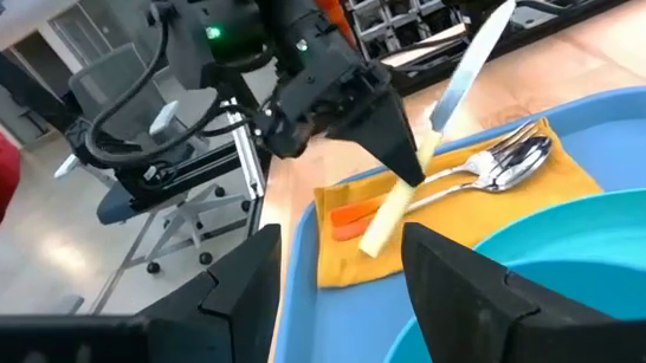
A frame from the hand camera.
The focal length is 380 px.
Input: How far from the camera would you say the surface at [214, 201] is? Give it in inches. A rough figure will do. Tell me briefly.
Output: Depth: 90 inches.
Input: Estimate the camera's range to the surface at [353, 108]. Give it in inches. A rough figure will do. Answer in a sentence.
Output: It's 11 inches away.
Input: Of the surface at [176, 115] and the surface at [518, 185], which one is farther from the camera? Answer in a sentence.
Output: The surface at [176, 115] lies farther out.
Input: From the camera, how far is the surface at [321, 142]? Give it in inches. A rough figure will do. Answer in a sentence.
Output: The depth is 22 inches.
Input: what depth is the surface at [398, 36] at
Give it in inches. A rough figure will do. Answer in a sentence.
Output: It's 83 inches away.
